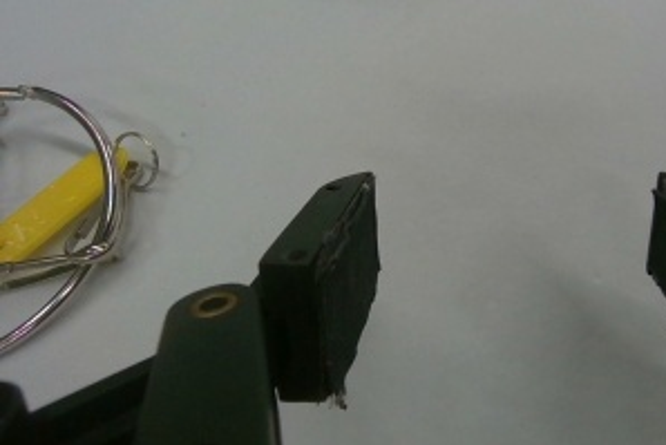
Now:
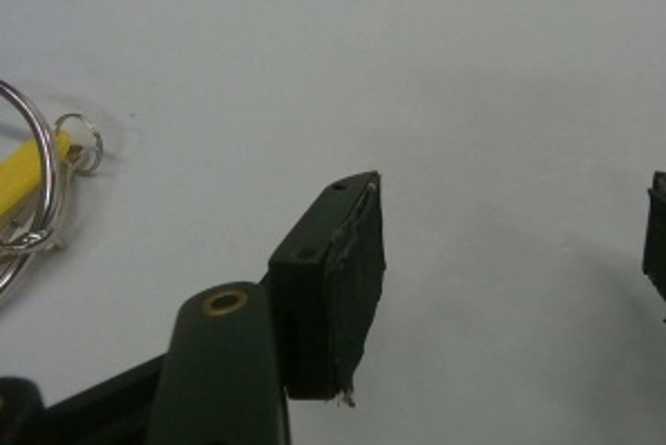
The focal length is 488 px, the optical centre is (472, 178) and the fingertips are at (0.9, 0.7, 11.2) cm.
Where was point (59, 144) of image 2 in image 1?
[118, 160]
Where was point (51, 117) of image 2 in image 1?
[112, 134]
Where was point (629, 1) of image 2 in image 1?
[646, 29]
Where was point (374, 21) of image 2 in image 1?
[409, 49]
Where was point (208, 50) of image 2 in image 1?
[255, 74]
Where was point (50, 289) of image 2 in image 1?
[108, 299]
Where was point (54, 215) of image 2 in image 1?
[115, 228]
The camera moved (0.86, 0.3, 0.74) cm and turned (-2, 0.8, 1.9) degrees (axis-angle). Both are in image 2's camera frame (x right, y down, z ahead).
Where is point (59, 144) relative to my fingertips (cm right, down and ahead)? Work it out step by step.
Match in image 1: (118, 160)
Lens distortion: small
Without the rotation = (118, 160) rotated by (2, -0.8, -1.9) degrees = (106, 155)
Parallax in x = 106 - 59 = 47 px
Pixels from centre = 106 - 472 = -366 px
Depth = (focal length × move right - pixels from centre × move ahead) / parallax = (488 × 0.86 - (-366) × 0.74) / 47 = (419.68 - (-270.84)) / 47 = 690.52 / 47 = 14.7 cm
Right of the camera ≈ -12.6 cm
Down from the camera ≈ -1.0 cm
From the fingertips = (right, down, depth) - fingertips = (-12.6, -1.0, 14.7) - (0.9, 0.7, 11.2) = (-13.5, -1.7, 3.5) cm
If I closed now, would that point be between the fingertips? no
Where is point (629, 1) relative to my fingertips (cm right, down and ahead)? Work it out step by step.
Match in image 1: (646, 29)
Lens distortion: small
Without the rotation = (646, 29) rotated by (2, -0.8, -1.9) degrees = (635, 5)
Parallax in x = 635 - 629 = 6 px, too small to triangulate
Estimated depth ≈ 16.5 cm
Right of the camera = (x - centre x) × depth / focal length = (629 - 472) × 16.5 / 488 = 5.3 cm
Down from the camera = (y - centre y) × depth / focal length = (1 - 178) × 16.5 / 488 = -6.0 cm
From the fingertips = (right, down, depth) - fingertips = (5.3, -6.0, 16.5) - (0.9, 0.7, 11.2) = (4.4, -6.7, 5.3) cm
If I closed now, would that point be between the fingertips? no
